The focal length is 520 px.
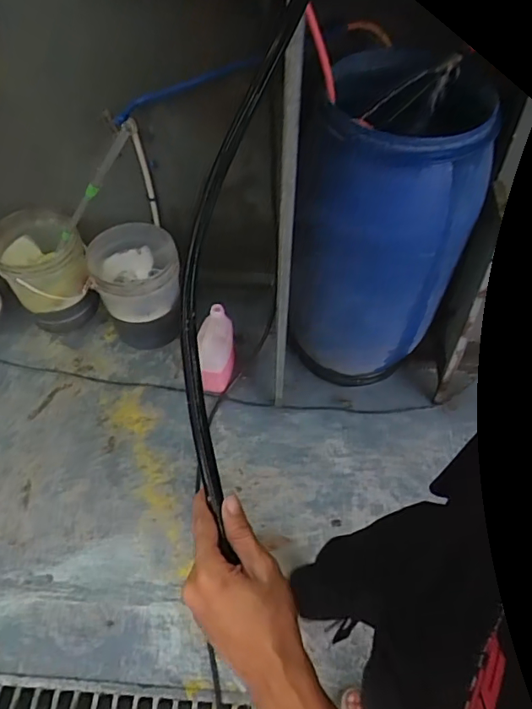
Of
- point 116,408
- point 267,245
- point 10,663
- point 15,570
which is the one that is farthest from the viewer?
point 267,245

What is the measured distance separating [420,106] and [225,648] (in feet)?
4.467

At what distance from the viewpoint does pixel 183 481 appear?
1695 mm

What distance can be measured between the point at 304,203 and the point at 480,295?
58.5 cm

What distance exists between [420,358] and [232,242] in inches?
32.56

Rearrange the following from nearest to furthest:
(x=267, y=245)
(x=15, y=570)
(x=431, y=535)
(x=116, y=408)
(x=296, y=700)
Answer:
(x=296, y=700), (x=431, y=535), (x=15, y=570), (x=116, y=408), (x=267, y=245)

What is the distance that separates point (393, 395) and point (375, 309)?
0.461m

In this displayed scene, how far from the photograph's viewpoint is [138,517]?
1.625m

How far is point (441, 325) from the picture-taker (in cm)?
185.0

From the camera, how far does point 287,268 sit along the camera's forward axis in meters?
1.428

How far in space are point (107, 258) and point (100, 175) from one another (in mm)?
367

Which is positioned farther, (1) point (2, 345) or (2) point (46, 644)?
(1) point (2, 345)

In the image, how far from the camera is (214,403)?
6.026 ft

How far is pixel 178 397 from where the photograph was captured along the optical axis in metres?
1.898

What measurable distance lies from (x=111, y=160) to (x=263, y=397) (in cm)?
91.6

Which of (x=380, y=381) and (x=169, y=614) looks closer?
(x=169, y=614)

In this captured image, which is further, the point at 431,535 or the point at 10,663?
the point at 10,663

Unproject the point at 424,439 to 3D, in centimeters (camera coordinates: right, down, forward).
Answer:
(55.2, 29.6, 181.7)

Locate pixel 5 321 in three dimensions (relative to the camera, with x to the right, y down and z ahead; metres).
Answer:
(-0.989, -0.127, 1.978)

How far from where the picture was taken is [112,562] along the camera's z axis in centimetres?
155.5

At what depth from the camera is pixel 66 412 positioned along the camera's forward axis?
1.803 metres

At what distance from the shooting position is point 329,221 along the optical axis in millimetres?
1260

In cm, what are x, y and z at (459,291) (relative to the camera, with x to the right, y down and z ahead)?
(63.6, -20.7, 171.0)
